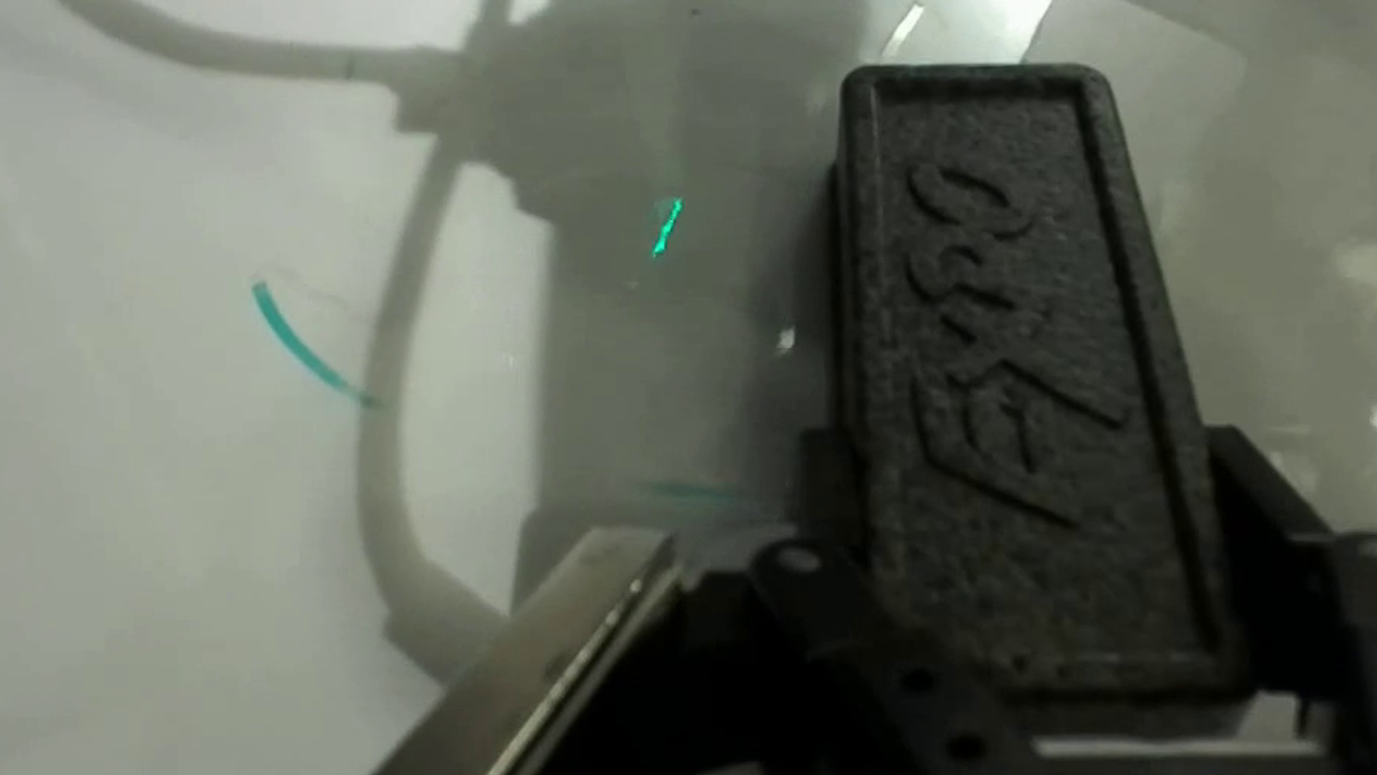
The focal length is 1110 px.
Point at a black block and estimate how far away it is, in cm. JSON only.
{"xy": [1008, 324], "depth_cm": 16.2}
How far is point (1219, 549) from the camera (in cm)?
13.9
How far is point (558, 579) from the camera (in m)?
0.117
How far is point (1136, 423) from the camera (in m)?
0.154
